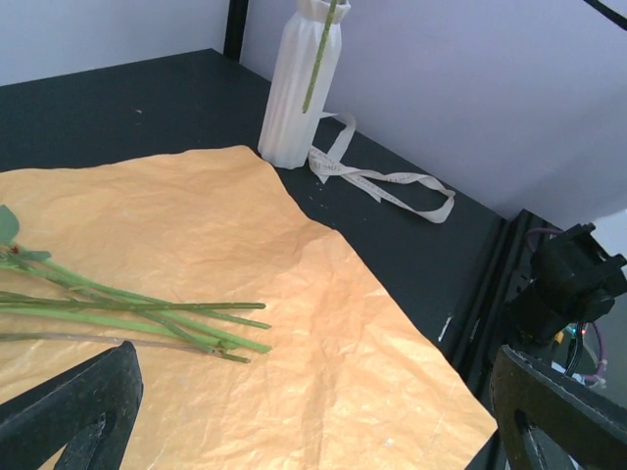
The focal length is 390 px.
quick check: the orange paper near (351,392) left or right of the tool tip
Looks like right.
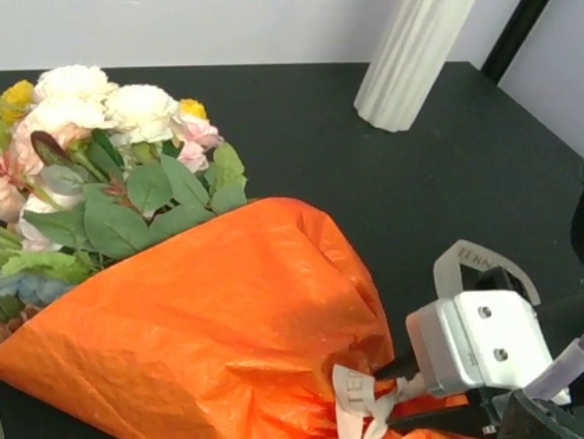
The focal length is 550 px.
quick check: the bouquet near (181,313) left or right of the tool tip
Looks like left.
